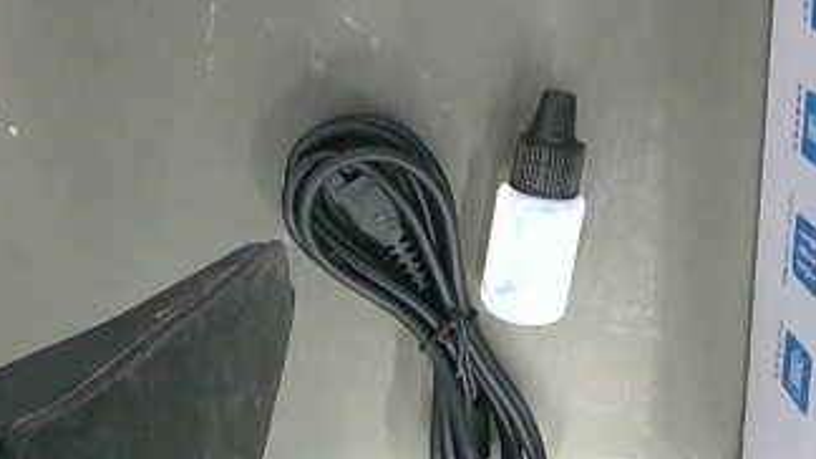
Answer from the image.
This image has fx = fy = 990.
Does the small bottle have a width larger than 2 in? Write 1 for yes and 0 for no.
0
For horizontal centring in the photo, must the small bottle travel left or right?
left
